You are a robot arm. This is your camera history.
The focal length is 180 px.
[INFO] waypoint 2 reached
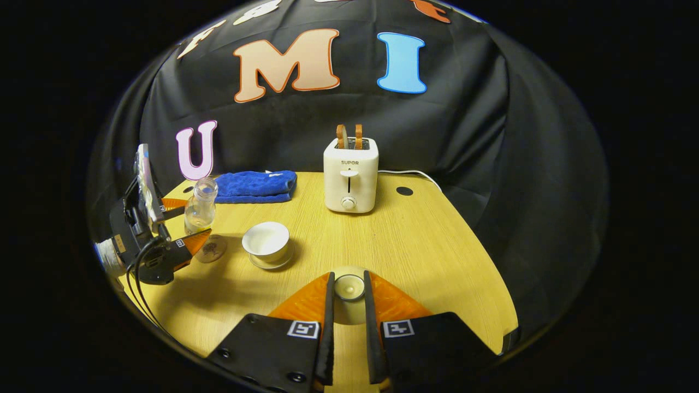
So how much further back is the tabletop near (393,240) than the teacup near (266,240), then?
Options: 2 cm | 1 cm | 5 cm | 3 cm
5 cm
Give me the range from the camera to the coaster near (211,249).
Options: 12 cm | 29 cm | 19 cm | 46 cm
29 cm
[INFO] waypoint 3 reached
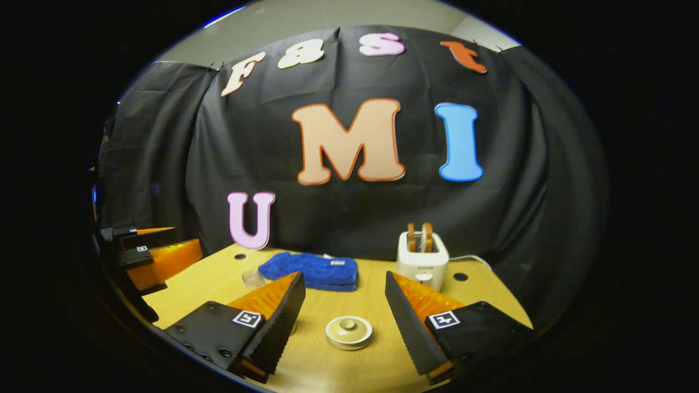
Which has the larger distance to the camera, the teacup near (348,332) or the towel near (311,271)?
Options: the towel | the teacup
the towel
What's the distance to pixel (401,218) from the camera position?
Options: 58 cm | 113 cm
58 cm
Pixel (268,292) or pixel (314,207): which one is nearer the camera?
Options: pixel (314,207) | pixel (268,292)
pixel (268,292)
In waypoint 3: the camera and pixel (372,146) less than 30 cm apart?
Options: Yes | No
No
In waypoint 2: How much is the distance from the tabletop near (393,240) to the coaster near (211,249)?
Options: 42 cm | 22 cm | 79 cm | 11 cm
42 cm
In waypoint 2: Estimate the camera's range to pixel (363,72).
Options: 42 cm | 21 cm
42 cm
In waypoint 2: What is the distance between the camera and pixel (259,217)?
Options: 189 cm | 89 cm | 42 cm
42 cm
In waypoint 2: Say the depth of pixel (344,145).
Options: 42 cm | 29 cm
42 cm
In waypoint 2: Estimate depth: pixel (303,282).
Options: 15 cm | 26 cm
26 cm
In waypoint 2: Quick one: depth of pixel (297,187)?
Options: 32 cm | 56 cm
56 cm
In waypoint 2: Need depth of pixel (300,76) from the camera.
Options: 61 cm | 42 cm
42 cm
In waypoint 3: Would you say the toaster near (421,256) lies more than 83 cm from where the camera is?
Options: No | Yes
No
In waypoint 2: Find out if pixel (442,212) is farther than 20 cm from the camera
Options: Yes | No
Yes
